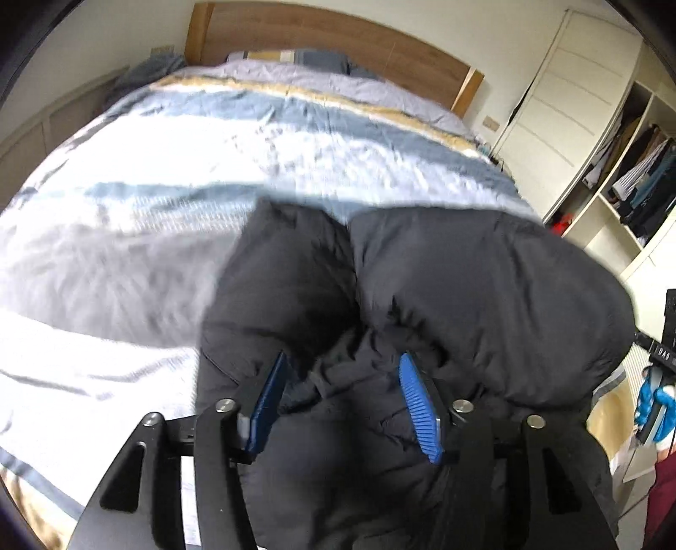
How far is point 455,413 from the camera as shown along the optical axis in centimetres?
6.8

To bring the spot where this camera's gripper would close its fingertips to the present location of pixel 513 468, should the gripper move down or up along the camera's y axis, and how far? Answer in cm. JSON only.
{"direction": "down", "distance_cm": 1.7}

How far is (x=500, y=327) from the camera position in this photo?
140mm

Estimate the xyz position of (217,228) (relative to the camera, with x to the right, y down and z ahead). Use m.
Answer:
(-0.156, -0.074, 0.292)

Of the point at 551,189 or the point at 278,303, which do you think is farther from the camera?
the point at 551,189

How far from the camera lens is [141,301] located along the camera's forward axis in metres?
0.201

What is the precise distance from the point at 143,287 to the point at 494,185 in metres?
1.099

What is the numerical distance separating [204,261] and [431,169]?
2.081ft

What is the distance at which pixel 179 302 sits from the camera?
0.220 m

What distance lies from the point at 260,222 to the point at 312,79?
1185 mm

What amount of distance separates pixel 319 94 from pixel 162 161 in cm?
84.5

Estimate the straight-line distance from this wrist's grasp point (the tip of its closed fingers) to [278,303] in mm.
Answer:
56

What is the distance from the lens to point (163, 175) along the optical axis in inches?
12.43

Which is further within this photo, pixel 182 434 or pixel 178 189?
pixel 178 189

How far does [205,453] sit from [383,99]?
1.382 m

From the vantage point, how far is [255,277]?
0.555 feet

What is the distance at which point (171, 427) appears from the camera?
0.063 meters

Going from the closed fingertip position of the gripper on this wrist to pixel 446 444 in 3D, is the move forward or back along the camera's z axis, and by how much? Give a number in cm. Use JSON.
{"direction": "back", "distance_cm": 7.2}

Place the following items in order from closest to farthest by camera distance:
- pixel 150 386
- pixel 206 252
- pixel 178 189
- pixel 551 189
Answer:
pixel 150 386
pixel 206 252
pixel 178 189
pixel 551 189

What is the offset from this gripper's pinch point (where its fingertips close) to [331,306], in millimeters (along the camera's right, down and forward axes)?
(-8, -23, 43)

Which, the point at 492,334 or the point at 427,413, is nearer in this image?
the point at 427,413

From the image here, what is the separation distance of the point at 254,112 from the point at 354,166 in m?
0.352

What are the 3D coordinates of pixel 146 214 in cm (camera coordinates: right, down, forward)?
(-26.2, -9.8, 26.3)

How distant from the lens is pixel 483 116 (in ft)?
4.793

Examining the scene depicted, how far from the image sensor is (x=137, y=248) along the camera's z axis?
23.1 centimetres

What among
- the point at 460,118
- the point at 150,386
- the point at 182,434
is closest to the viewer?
the point at 182,434

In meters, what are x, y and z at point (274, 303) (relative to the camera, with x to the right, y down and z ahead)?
(-0.043, 0.009, 0.160)
